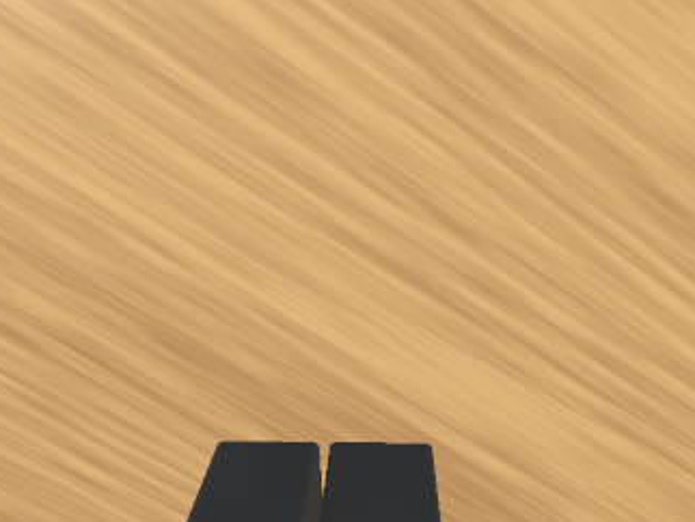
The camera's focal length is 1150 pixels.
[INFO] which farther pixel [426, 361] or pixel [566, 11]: Pixel [426, 361]
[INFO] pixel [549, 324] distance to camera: 20.1 cm
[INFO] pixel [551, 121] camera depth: 18.2 cm
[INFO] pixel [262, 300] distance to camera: 20.5 cm
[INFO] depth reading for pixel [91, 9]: 18.1 cm
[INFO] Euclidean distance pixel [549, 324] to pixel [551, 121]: 3.8 cm
